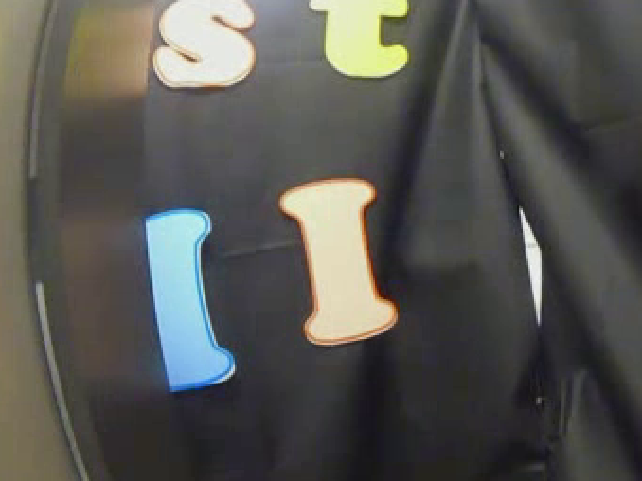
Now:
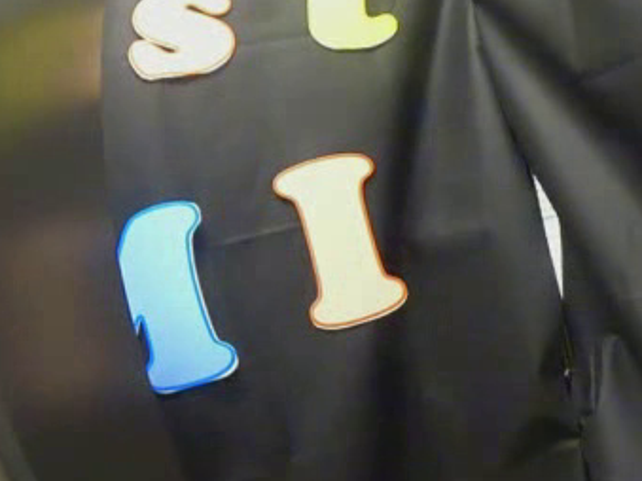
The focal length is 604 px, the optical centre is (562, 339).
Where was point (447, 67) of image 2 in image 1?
[451, 102]
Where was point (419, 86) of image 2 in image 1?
[423, 118]
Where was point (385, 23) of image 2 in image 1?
[396, 54]
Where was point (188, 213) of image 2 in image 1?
[198, 221]
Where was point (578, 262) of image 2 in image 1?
[558, 299]
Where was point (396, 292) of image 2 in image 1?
[387, 314]
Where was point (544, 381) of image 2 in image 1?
[517, 407]
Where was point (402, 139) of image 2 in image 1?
[403, 168]
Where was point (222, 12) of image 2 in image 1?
[245, 27]
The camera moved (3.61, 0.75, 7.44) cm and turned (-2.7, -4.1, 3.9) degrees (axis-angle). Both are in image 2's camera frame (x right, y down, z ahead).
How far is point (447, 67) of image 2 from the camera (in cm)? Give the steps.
Same point in image 1: (451, 102)
Lens distortion: too large to triangulate
Depth by eye ≈ 104.2 cm
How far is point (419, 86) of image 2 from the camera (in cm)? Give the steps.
Same point in image 1: (423, 118)
Lens distortion: too large to triangulate
Depth by eye ≈ 102.5 cm
